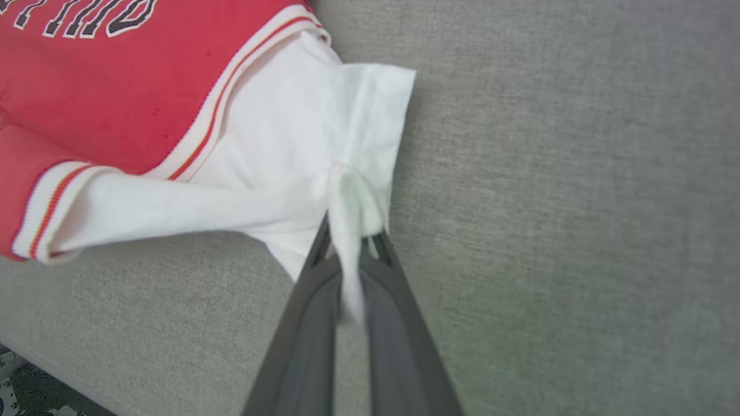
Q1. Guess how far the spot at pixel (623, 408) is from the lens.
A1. 11.5 centimeters

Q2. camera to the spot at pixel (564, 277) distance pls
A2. 12.2 centimeters

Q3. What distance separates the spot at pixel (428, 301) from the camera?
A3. 12.7 centimeters

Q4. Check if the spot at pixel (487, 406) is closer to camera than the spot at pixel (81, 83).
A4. yes

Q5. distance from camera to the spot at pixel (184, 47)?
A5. 16.2 centimeters

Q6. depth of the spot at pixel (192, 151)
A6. 14.7 centimeters

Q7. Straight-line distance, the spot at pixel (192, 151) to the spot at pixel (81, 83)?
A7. 9.0 centimeters

